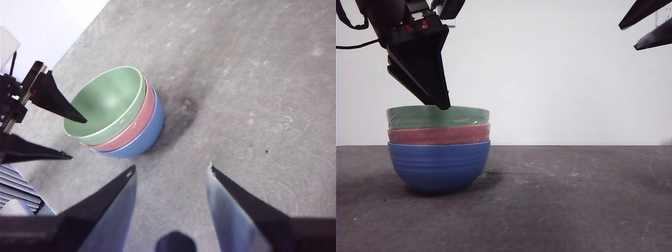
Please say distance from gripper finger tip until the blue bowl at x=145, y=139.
Approximately 9.2 in
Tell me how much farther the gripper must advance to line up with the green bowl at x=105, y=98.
Approximately 12.5 in
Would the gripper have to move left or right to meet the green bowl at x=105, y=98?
Left
